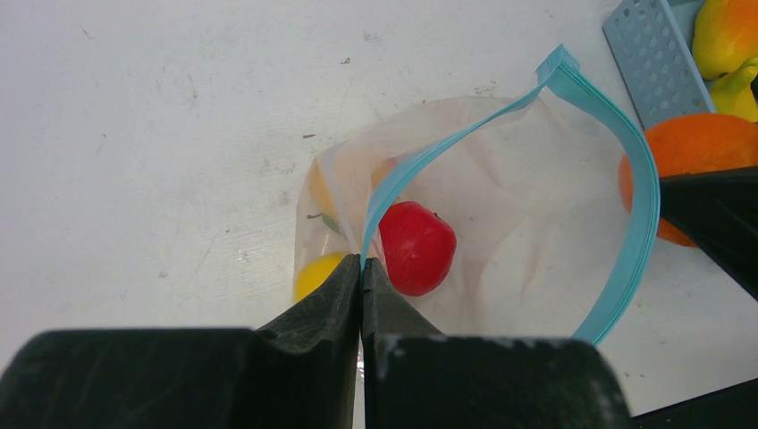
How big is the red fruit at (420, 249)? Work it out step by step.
Physical size ≈ 7.6 cm
Edge pixels: (407, 201), (431, 290)
Size in pixels = √((431 - 407)² + (290 - 201)²) = 92 px
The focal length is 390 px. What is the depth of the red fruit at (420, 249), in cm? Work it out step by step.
Distance = focal length · physical size / size in pixels = 390 · 7.6 / 92 = 32.2 cm
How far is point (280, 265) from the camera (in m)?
0.37
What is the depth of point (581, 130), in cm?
41.2
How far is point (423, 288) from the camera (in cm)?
31.7
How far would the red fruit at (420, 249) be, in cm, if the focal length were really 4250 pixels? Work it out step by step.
Distance = focal length · physical size / size in pixels = 4250 · 7.6 / 92 = 351.1 cm
